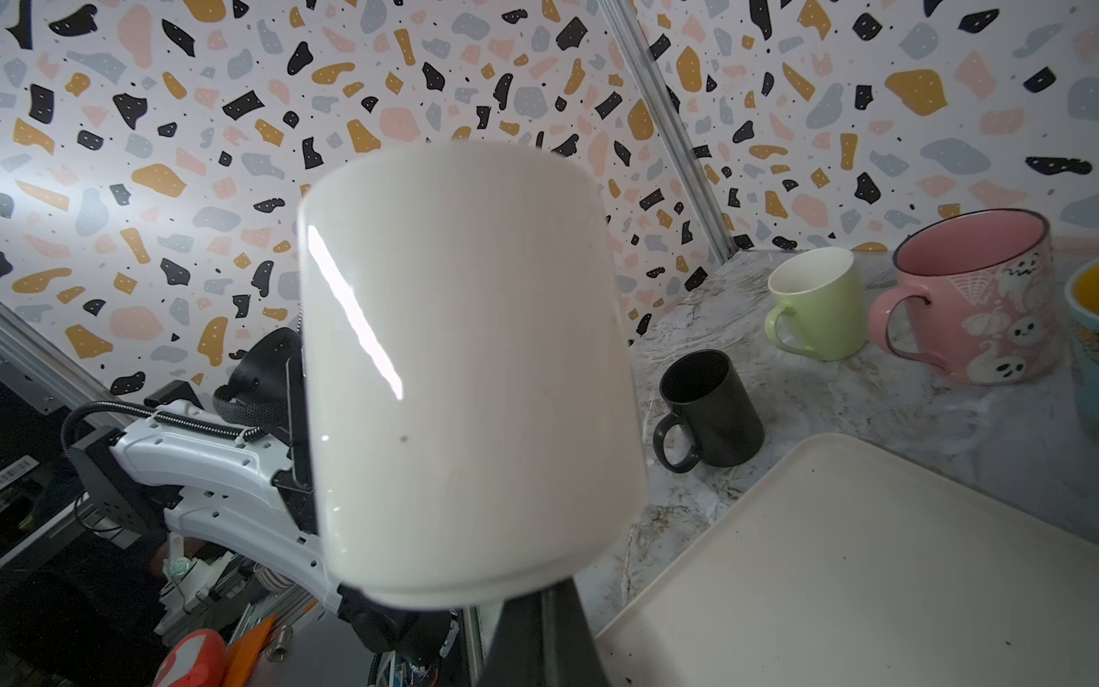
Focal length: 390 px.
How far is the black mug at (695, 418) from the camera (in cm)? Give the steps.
Actual size ≈ 10.6 cm
Opposite edges: (653, 439), (746, 393)
Size in pixels = √((746 - 653)² + (439 - 393)²) = 104 px
Distance = focal length × actual size / size in pixels = 390 × 10.6 / 104 = 39.8 cm
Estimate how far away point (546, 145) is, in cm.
71.5
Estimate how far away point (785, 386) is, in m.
0.46
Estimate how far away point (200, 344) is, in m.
0.63
